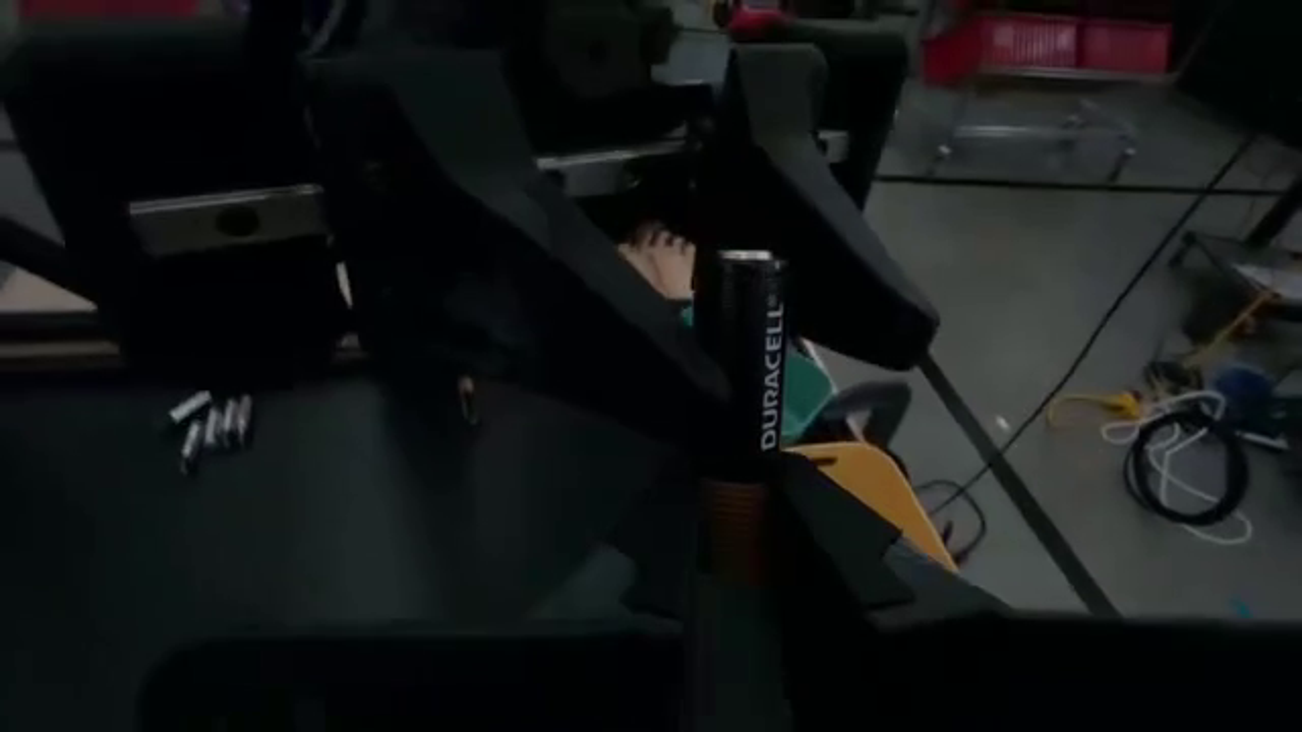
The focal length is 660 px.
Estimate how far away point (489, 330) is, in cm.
12.3
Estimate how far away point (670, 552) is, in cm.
7.1
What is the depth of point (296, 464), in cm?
50.3
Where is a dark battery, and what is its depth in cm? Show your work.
Pixel: (739, 273)
Edge pixels: (740, 251), (740, 480)
Size in pixels = 480 - 251 = 229 px
Physical size ~ 3.4 cm
Distance from the camera = focal length * physical size / size in pixels = 660 * 3.4 / 229 = 9.8 cm
